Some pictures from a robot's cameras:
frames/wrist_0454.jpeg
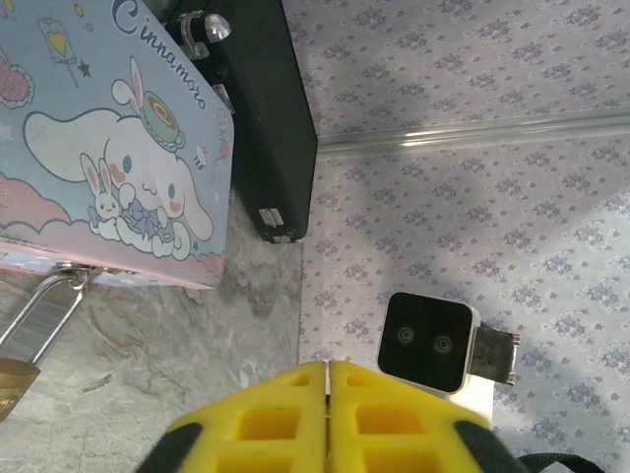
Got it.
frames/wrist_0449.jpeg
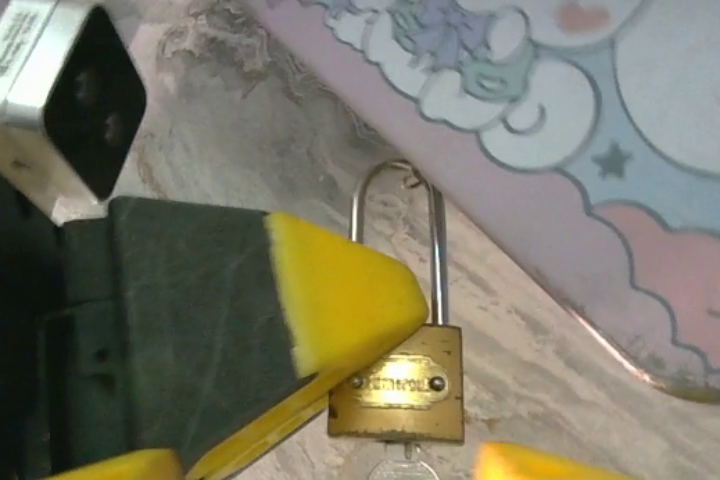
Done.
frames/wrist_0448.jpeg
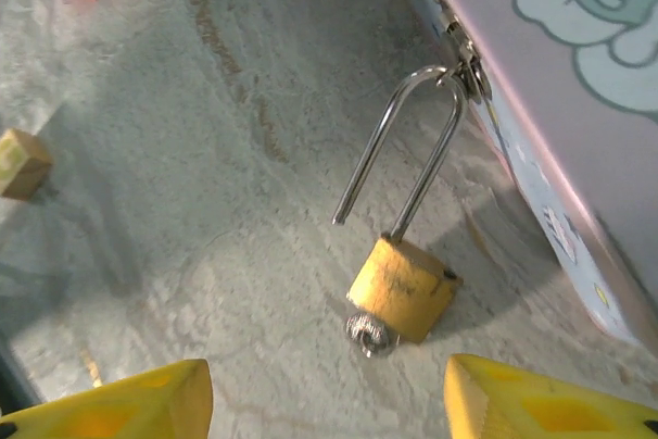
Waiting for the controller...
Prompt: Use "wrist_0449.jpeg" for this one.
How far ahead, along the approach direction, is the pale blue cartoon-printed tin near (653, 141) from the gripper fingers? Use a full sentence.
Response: The forward offset of the pale blue cartoon-printed tin near (653, 141) from the gripper's fingertips along the tool axis is 0.7 inches.

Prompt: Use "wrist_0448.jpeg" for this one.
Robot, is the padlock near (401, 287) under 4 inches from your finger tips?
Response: Yes.

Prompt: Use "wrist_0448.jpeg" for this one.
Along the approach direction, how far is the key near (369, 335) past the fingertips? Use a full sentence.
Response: The forward offset of the key near (369, 335) from the gripper's fingertips along the tool axis is 2.0 inches.

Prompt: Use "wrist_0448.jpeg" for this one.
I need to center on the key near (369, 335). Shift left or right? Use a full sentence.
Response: Relative to my fingers, the key near (369, 335) is on my right.

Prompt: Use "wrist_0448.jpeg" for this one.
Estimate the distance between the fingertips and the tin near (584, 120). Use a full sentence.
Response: The tin near (584, 120) sits 2.8 inches from the gripper's fingertips.

